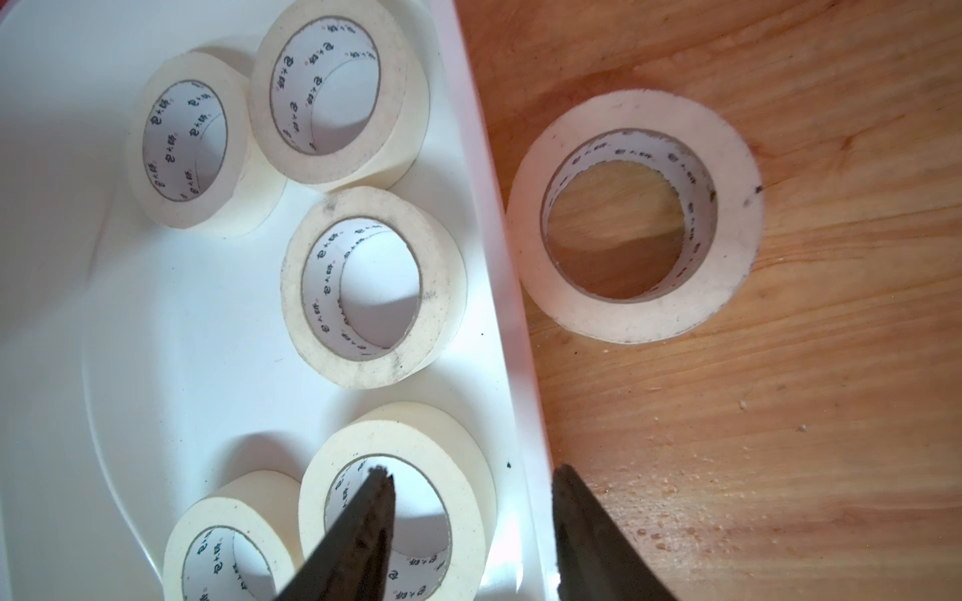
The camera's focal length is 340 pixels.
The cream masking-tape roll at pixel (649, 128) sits 16.8 cm from the gripper's fingertips.
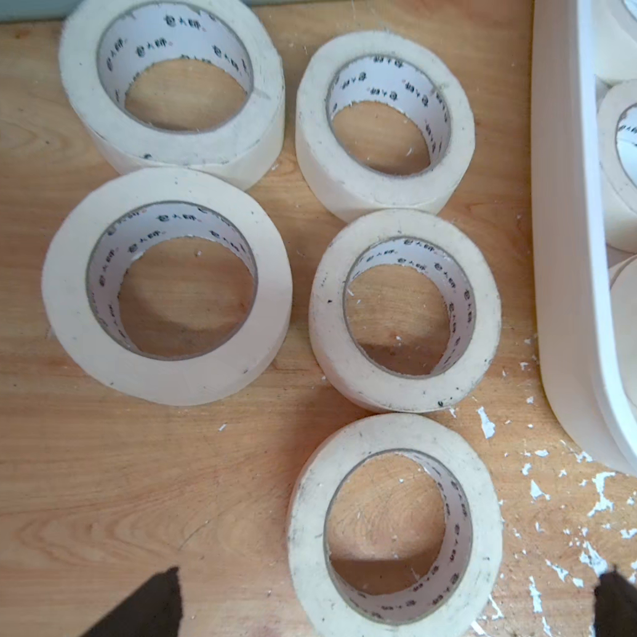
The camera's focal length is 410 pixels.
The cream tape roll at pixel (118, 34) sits 28.3 cm from the gripper's fingertips.
